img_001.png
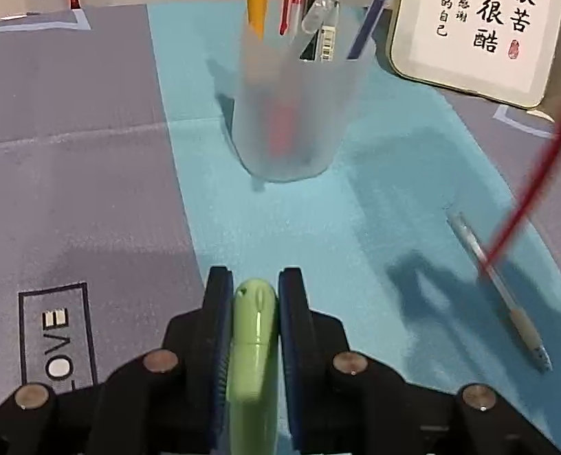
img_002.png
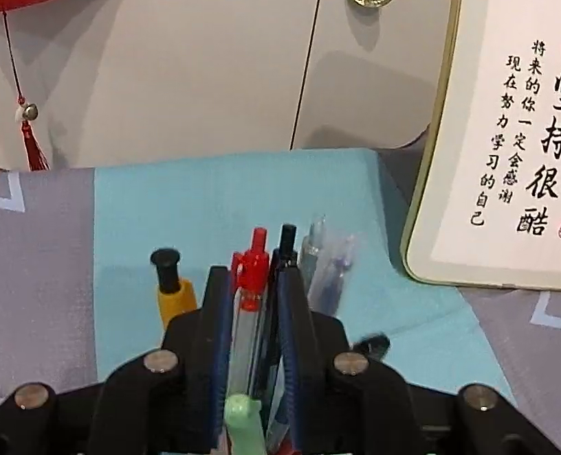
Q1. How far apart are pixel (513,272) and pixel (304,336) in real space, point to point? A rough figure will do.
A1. 27 cm

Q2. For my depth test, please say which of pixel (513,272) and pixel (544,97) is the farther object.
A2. Pixel (513,272)

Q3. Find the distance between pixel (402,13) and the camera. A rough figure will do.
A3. 49 cm

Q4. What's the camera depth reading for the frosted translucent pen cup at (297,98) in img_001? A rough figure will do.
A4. 22 cm

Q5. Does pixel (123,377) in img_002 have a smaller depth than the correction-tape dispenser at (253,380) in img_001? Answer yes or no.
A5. Yes

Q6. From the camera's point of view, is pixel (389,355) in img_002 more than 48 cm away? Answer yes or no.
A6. No

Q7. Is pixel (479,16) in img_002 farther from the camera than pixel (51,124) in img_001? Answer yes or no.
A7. No

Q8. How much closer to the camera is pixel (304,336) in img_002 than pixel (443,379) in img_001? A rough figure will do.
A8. 12 cm

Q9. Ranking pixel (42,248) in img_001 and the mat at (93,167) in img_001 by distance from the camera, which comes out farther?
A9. The mat at (93,167) in img_001

